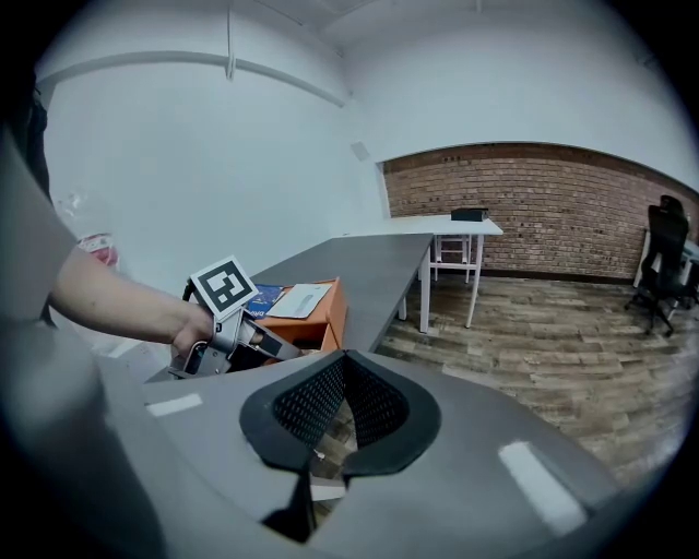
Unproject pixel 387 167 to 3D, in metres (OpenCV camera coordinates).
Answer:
(0.436, -1.182, 1.608)

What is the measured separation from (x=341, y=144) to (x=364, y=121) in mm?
578

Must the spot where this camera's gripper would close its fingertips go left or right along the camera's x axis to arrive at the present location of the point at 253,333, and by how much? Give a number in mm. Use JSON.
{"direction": "left", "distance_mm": 121}

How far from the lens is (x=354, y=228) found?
1481mm

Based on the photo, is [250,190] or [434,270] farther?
[434,270]

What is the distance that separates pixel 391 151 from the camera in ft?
4.593

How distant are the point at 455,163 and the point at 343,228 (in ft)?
4.184

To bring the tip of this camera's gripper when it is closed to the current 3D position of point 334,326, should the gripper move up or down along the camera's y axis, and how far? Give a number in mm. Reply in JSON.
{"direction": "down", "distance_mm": 36}

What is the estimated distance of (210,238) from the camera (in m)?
0.623

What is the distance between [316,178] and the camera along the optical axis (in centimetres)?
110.3

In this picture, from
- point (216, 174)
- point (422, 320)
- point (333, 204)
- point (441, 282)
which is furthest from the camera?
point (441, 282)

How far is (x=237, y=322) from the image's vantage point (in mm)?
168

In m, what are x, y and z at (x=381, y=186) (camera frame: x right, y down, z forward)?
(0.372, -0.966, 1.656)

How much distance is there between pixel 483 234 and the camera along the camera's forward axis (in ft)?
2.432

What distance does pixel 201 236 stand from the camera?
1.934 feet

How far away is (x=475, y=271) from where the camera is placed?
85.3cm

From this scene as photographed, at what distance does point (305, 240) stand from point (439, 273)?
5.087ft

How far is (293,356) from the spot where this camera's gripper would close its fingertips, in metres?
0.165

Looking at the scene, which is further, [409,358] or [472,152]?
[472,152]

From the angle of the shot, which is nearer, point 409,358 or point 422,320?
point 409,358

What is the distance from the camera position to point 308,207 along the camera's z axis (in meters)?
1.078

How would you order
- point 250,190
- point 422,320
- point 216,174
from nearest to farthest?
point 216,174
point 250,190
point 422,320

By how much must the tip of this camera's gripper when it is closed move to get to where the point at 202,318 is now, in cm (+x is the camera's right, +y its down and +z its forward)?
(-16.9, 0.0, 5.1)

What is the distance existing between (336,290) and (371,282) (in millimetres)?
183

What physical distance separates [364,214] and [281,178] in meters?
0.948

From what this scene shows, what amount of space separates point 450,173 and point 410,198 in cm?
49.0

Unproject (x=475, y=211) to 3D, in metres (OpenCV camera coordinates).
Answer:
(0.886, -0.436, 0.929)
